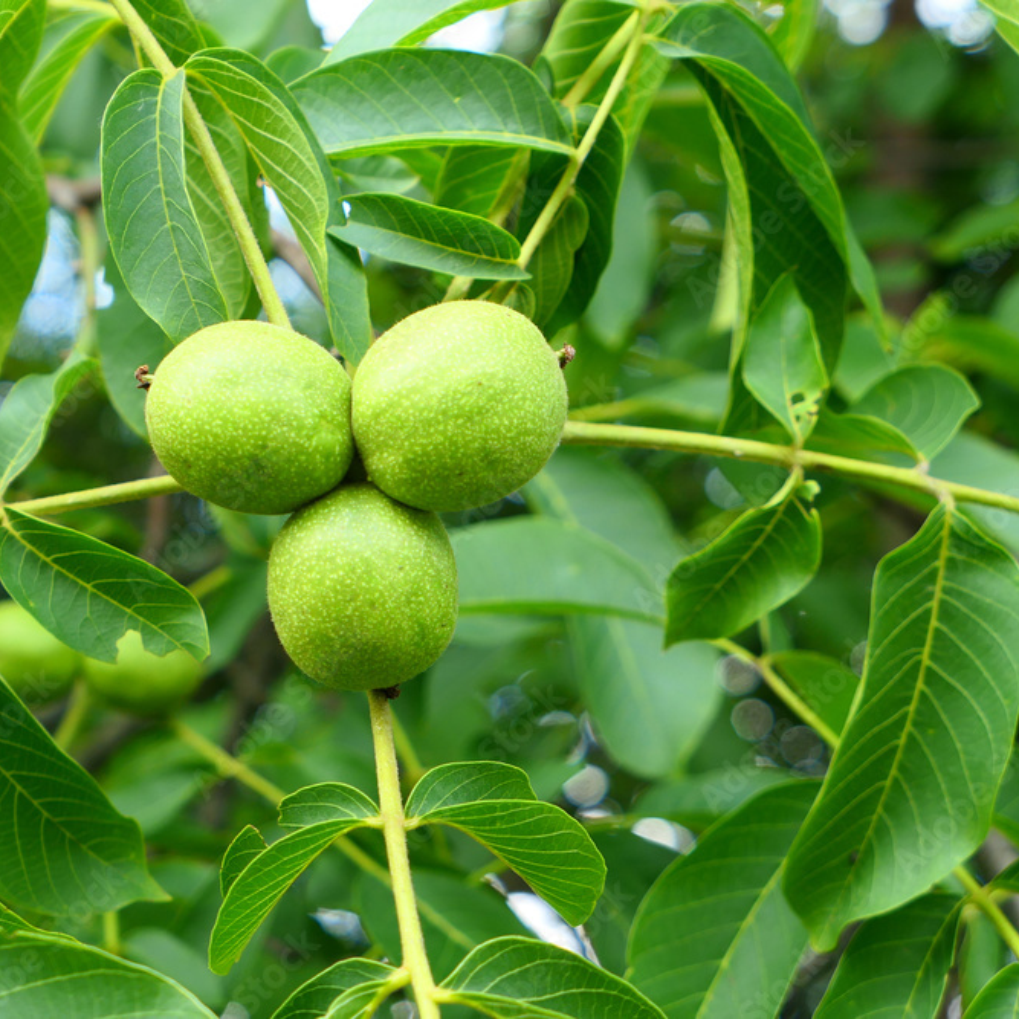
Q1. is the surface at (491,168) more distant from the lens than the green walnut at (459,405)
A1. yep

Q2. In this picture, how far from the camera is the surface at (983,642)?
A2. 38.7 centimeters, roughly.

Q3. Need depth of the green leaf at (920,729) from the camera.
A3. 38.7 centimeters from the camera.

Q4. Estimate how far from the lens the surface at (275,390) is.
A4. About 35.4 centimeters from the camera.

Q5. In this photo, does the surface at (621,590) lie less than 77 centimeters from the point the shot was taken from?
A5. yep

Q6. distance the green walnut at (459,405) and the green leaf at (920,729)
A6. It's about 12.7 centimeters.

